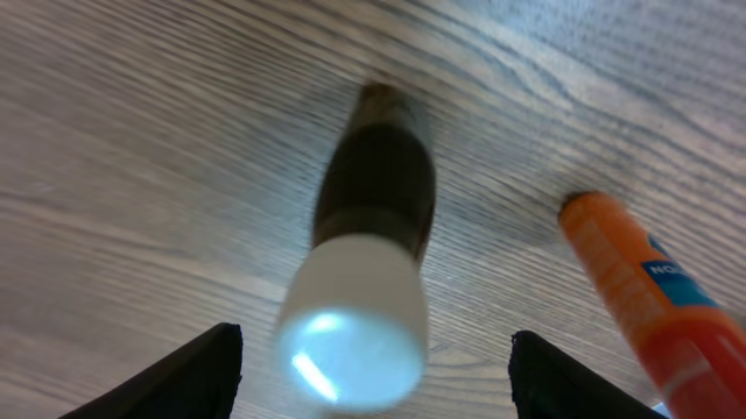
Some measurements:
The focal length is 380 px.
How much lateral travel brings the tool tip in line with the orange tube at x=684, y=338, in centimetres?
8.6 to the right
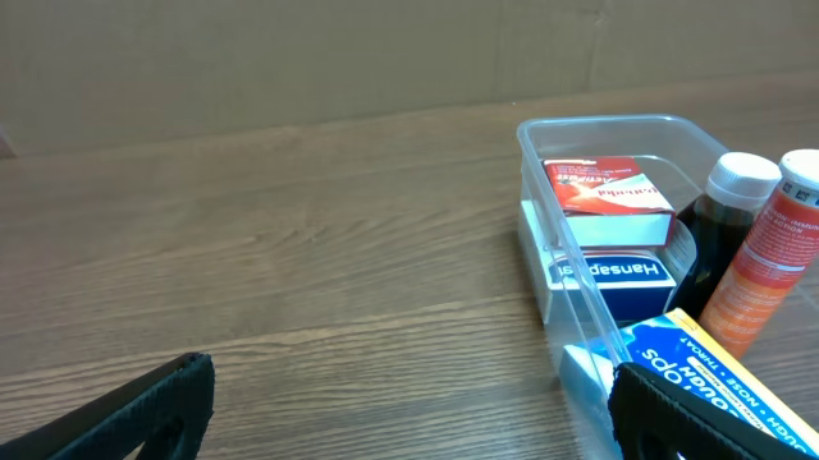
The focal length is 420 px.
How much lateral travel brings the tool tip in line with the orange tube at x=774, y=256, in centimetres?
17.9 to the right
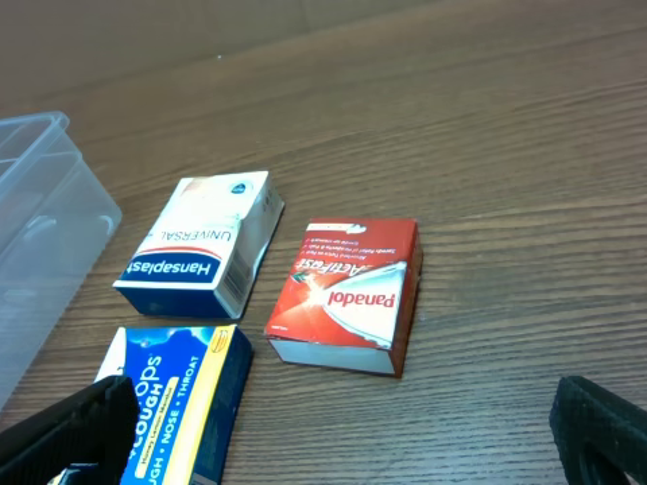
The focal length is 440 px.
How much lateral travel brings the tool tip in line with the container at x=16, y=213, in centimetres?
21.7 to the left
